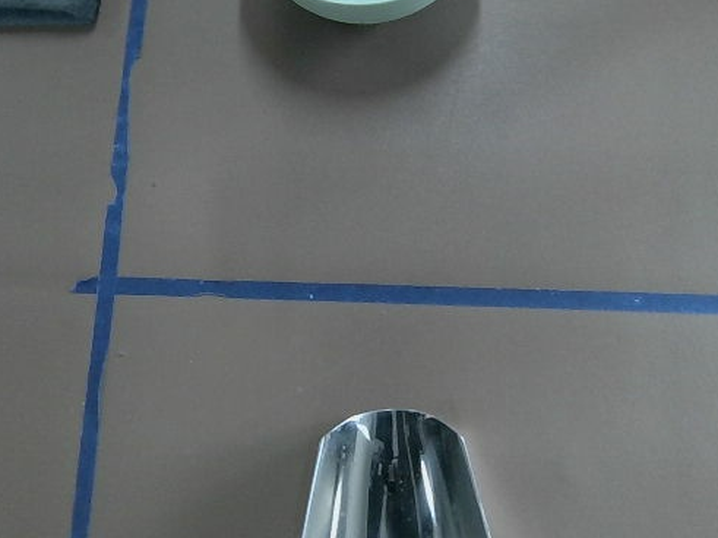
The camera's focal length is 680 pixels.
1. How far off is the spot at (262, 332) from whoever took this picture? Report lengths in mm. Roughly is fine.
364 millimetres
2. The spot at (108, 133) is how far from the spot at (63, 325)? Report lengths in mm. Roughly is fine.
111 millimetres
3. Could you tell me how far apart the spot at (544, 144) and the spot at (262, 332) really are? Report lengths in mm. Roughly is fine.
184 millimetres
4. Is the spot at (108, 133) less than 200 millimetres away from where the picture was taken? Return a boolean.
false
